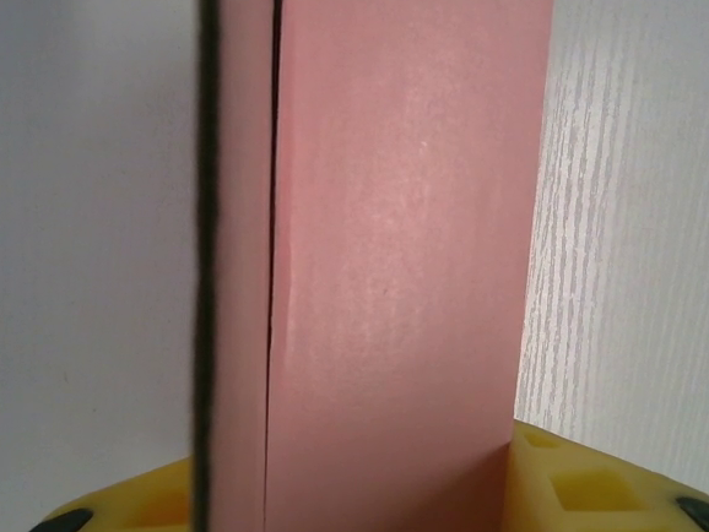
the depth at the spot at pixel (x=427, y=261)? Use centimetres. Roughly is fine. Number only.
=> 7
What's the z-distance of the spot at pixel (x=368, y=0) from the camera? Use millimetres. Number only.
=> 64
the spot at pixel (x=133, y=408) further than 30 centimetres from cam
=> No.
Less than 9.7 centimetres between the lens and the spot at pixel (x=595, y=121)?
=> No.
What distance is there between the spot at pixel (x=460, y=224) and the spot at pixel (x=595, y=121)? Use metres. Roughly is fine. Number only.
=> 0.13
